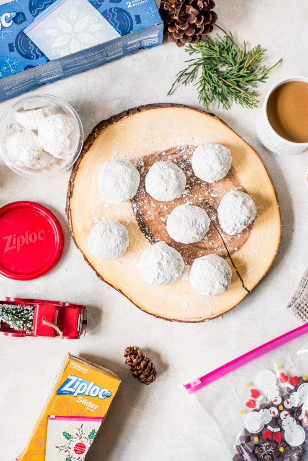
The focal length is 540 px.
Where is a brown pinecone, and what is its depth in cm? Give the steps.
Pixel: (140, 365)
Edges: (127, 347), (152, 382)
Size in the image = sqrt((152 - 127)^2 + (382 - 347)^2) = 43 px
Actual size ≈ 5.8 cm
Depth = focal length * actual size / size in the image = 540 * 5.8 / 43 = 72.8 cm
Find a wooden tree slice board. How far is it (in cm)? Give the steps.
Pixel: (151, 215)
Edges: (107, 121), (242, 300)
Size in the image = sqrt((242 - 107)^2 + (300 - 121)^2) = 224 px
Actual size ≈ 29.5 cm
Depth = focal length * actual size / size in the image = 540 * 29.5 / 224 = 71.1 cm
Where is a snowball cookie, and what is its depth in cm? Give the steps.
Pixel: (236, 212)
Edges: (229, 234), (242, 192)
Size in the image = sqrt((242 - 229)^2 + (234 - 192)^2) = 44 px
Actual size ≈ 5.6 cm
Depth = focal length * actual size / size in the image = 540 * 5.6 / 44 = 68.7 cm
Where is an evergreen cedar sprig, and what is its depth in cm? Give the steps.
Pixel: (224, 71)
Edges: (180, 70), (266, 78)
Size in the image = sqrt((266 - 180)^2 + (78 - 70)^2) = 86 px
Actual size ≈ 11.6 cm
Depth = focal length * actual size / size in the image = 540 * 11.6 / 86 = 72.8 cm
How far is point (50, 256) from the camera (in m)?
0.732
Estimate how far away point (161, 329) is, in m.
0.751
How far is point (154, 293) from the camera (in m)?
0.714
